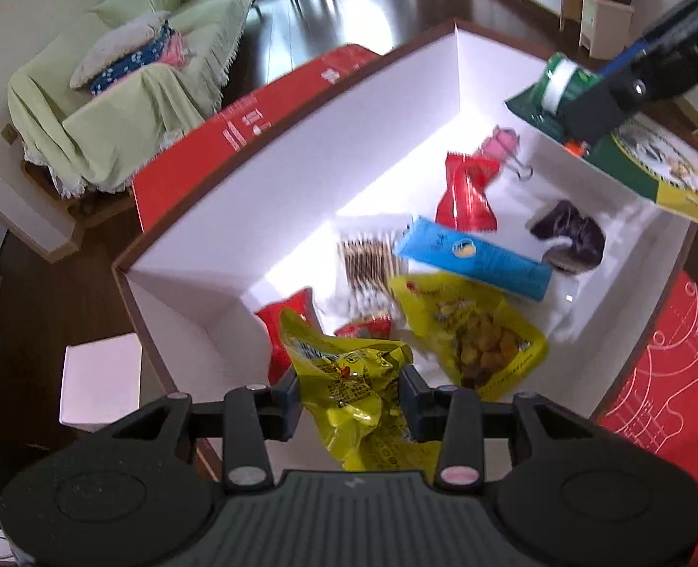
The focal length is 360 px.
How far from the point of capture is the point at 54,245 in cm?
138.7

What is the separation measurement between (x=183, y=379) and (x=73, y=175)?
1.485 metres

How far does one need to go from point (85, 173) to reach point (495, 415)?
1610 millimetres

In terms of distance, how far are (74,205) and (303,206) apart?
1777 mm

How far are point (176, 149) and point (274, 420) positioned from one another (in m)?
0.468

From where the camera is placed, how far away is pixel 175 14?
1902mm

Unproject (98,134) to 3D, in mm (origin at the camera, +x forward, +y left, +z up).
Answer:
(1074, 975, 579)

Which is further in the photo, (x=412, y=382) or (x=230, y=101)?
(x=230, y=101)

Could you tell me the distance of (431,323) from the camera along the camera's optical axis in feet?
0.780

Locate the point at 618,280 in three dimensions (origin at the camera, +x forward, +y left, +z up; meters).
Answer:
(0.234, -0.217, 0.003)

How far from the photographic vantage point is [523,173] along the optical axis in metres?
0.298

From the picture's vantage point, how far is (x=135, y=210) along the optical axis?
4.816ft

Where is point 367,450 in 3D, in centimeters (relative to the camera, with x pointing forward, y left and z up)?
(13.2, -0.7, -6.6)

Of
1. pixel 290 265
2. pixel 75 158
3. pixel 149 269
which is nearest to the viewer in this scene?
pixel 149 269

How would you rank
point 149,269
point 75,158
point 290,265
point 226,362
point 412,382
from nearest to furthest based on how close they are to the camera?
1. point 412,382
2. point 149,269
3. point 226,362
4. point 290,265
5. point 75,158

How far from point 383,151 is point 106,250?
158.0 centimetres

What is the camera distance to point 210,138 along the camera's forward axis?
0.435 metres

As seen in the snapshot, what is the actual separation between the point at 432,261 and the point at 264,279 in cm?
14.2

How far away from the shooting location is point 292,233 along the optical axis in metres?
0.302

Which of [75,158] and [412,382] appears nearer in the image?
[412,382]

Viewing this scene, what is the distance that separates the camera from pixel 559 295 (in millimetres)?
243

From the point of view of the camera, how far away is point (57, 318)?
129.3 cm

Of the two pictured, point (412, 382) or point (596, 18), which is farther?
point (596, 18)
